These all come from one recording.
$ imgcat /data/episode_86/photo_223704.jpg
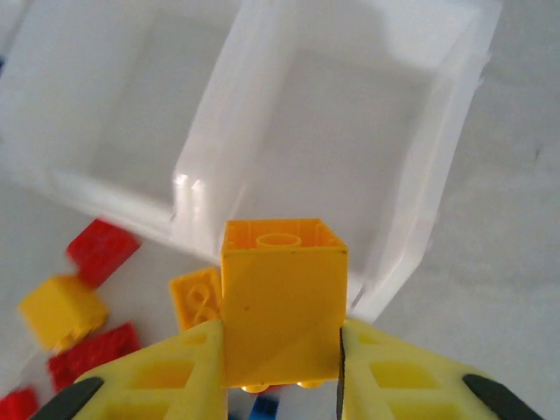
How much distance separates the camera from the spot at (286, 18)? The depth of the spot at (286, 18) is 20.2 centimetres.
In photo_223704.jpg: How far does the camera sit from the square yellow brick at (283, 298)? Seen from the camera, the square yellow brick at (283, 298) lies at a depth of 8.4 centimetres.
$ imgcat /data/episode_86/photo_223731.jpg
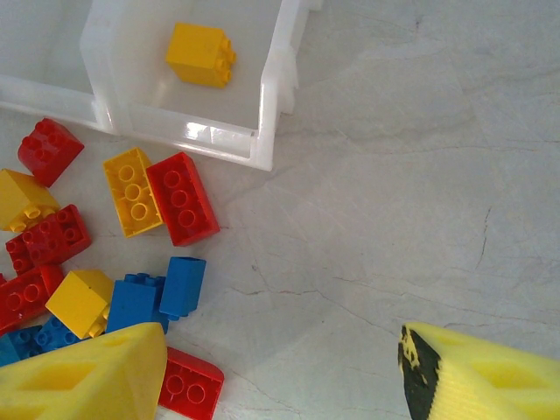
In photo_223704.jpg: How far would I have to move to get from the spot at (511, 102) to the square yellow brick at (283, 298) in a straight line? The distance separating the spot at (511, 102) and the square yellow brick at (283, 298) is roughly 25.4 centimetres.
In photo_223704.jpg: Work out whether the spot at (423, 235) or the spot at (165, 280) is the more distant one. Of the spot at (423, 235) and the spot at (165, 280), the more remote from the camera is the spot at (165, 280).
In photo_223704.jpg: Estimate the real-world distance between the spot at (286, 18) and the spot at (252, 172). A straight line from the spot at (286, 18) to the spot at (252, 172) would be 10.1 centimetres long.
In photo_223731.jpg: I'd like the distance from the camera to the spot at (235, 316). The estimated depth of the spot at (235, 316) from the camera is 25.8 centimetres.
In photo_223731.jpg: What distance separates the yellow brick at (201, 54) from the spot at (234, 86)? The actual distance between the yellow brick at (201, 54) and the spot at (234, 86) is close to 3.7 centimetres.
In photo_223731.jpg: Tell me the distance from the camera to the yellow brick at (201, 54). Along the camera's viewing axis, the yellow brick at (201, 54) is 25.0 centimetres out.
